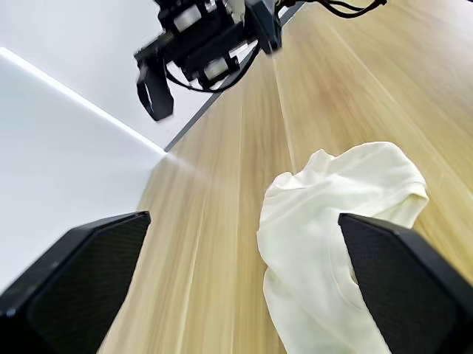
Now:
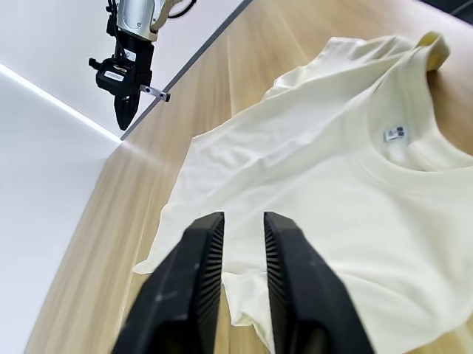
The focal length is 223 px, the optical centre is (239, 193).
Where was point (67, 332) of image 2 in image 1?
[124, 337]
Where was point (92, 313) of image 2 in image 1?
[150, 320]
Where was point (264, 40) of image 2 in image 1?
[316, 57]
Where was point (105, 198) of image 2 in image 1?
[154, 207]
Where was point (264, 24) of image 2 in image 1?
[313, 41]
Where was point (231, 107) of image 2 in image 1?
[284, 124]
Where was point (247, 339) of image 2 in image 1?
out of view
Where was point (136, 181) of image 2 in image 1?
[185, 193]
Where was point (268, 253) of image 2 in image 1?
on the gripper
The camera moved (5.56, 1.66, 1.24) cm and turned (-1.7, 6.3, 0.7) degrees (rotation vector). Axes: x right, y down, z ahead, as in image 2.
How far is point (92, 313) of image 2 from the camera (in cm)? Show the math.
Same point in image 1: (150, 320)
Lens distortion: small
Without the rotation = (150, 320) rotated by (1.7, -6.3, -0.7) degrees = (124, 319)
Disparity in x = 124 − 92 = 32 px
Pixels from centre = 124 − 239 = -115 px
Depth = (focal length × move right − pixels from centre × move ahead) ÷ disparity = (223 × 5.56 − (-115) × 1.24) ÷ 32 = (1239.88 − (-142.6)) ÷ 32 = 1382.48 ÷ 32 = 43.2 cm
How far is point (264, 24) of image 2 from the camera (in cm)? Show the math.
Same point in image 1: (313, 41)
Lens distortion: small
Without the rotation = (313, 41) rotated by (1.7, -6.3, -0.7) degrees = (286, 35)
Disparity in x = 286 − 264 = 22 px
Pixels from centre = 286 − 239 = 47 px
Depth = (focal length × move right − pixels from centre × move ahead) ÷ disparity = (223 × 5.56 − 47 × 1.24) ÷ 22 = (1239.88 − 58.28) ÷ 22 = 1181.6 ÷ 22 = 53.7 cm
